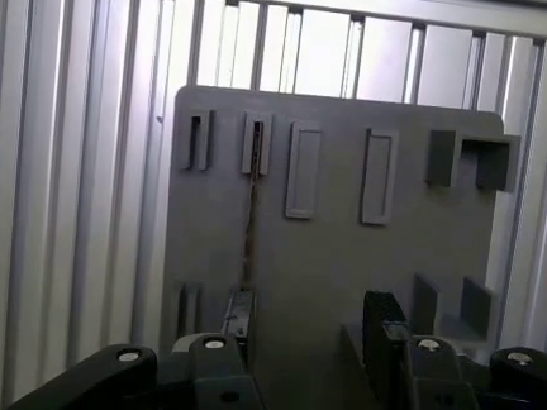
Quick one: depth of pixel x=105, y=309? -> Roughly 32.4 centimetres
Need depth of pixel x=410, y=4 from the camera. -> Roughly 30.5 centimetres
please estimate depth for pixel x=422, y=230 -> Roughly 31.9 centimetres
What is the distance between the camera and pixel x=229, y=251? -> Roughly 31.4 centimetres
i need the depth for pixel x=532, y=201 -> Roughly 32.8 centimetres
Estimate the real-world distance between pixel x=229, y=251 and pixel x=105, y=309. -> Roughly 9.0 centimetres
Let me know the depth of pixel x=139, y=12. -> Roughly 29.9 centimetres
